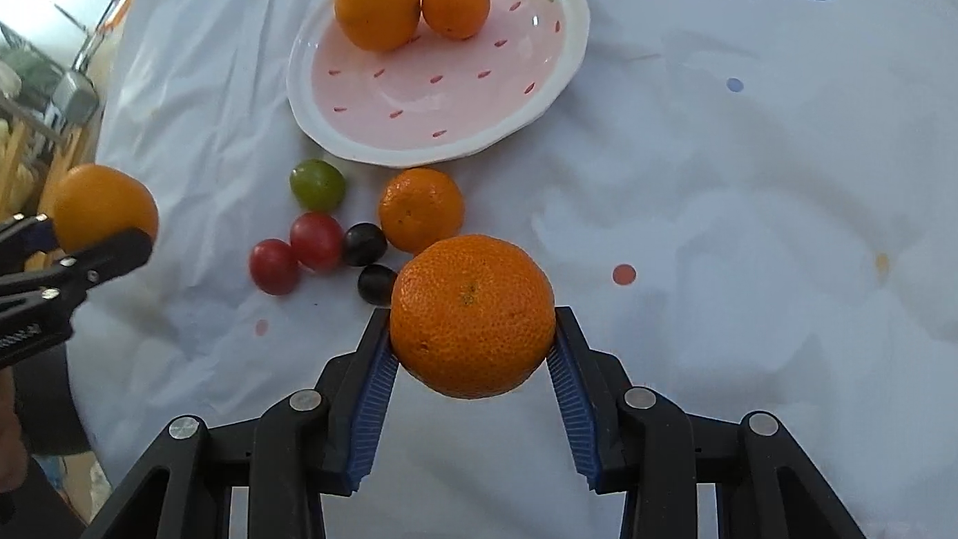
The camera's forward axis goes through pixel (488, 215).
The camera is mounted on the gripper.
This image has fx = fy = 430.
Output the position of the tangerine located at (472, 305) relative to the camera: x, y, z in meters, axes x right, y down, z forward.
(0.000, 0.023, 0.102)
